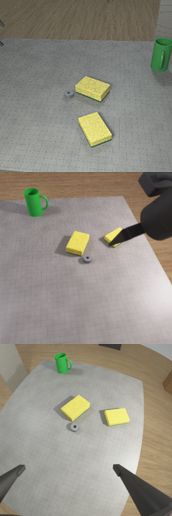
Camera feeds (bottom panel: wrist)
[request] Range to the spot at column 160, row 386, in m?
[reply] Approx. 1.624 metres.
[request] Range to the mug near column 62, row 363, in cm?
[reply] Approx. 45.4 centimetres.
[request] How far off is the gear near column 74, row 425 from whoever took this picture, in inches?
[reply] Approx. 15.4 inches.
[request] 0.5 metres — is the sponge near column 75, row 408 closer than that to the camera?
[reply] Yep.
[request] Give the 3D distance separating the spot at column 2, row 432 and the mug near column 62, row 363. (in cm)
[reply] Approx. 48.1 centimetres.
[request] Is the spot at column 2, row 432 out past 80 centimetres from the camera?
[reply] Nope.
